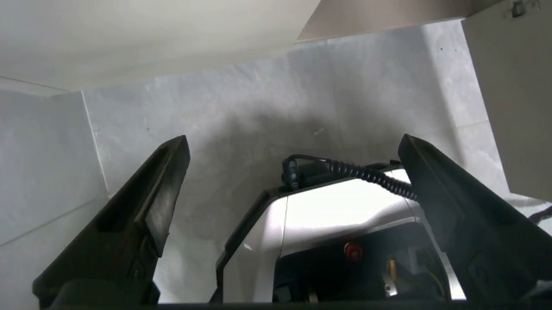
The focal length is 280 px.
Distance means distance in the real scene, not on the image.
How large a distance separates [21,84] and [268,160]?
17.59 inches

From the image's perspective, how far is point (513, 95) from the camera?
52.8cm

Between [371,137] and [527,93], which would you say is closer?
[527,93]

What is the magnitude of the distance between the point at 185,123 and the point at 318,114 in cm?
30.0

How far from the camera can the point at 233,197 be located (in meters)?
0.66

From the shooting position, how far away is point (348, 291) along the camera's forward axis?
0.46 metres

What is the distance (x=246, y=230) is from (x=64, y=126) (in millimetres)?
393

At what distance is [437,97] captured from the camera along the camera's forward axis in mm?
701

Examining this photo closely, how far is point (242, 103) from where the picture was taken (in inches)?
24.56

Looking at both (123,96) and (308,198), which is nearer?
(308,198)

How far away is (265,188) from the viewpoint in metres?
0.66

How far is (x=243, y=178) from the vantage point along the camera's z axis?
2.139 ft

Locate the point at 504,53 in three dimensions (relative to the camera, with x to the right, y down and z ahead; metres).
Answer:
(0.426, -0.195, 0.517)

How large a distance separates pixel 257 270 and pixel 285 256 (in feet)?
0.16

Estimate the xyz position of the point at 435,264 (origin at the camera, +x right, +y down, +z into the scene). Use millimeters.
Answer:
(271, 180, 471)

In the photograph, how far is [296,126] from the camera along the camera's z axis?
653 mm

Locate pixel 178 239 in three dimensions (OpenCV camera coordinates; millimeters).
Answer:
(-228, 190, 655)

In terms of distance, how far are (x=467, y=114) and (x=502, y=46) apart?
0.777 ft

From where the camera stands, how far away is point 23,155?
41.7cm

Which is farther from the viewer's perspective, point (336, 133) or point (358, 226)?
point (336, 133)

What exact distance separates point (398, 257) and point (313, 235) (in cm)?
15.9
